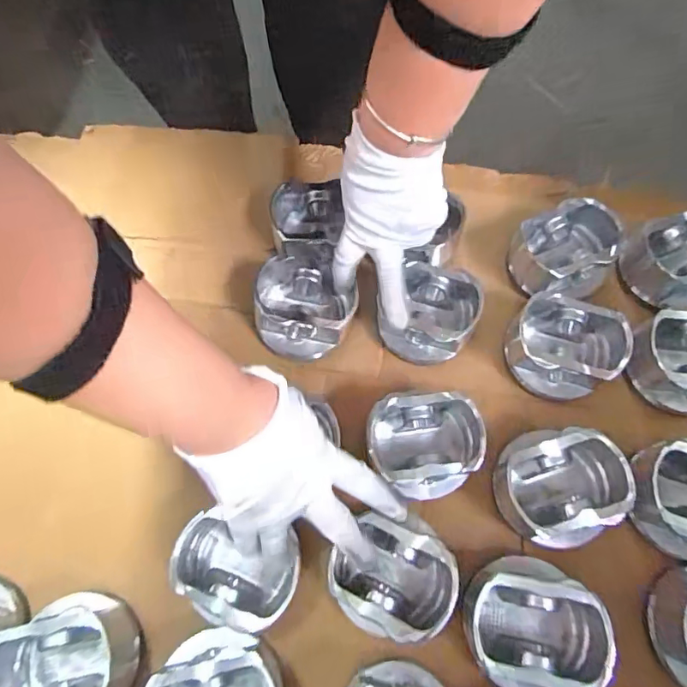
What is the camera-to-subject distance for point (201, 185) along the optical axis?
0.59 m

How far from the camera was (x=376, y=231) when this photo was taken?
0.40m

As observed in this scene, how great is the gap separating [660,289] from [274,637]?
47.6 cm

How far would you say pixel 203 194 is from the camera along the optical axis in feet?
1.90

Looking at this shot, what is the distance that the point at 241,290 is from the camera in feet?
1.72

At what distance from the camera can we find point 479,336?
0.50 meters

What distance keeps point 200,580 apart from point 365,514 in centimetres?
13.7

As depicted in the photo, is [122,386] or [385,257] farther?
[385,257]

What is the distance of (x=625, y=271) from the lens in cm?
50.9

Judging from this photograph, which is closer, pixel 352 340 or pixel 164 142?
pixel 352 340

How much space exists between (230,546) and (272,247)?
30.0 centimetres

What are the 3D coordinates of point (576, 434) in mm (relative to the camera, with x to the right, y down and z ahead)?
(189, 74, 406)

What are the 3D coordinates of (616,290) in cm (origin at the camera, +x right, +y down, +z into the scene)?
(27.8, -5.4, 50.9)

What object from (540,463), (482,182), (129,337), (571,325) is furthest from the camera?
(482,182)

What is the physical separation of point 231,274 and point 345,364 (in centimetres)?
15.4

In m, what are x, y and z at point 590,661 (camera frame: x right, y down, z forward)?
(0.186, 0.240, 0.376)

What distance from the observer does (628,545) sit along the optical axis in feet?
1.47

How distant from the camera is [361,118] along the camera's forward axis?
0.36 meters

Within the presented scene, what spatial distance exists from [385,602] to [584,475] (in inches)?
8.05

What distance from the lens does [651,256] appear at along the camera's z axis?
1.546ft

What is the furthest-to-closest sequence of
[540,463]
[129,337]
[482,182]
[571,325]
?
[482,182] > [571,325] > [540,463] > [129,337]

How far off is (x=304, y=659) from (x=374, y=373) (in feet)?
0.85

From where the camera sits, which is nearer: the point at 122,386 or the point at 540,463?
the point at 122,386
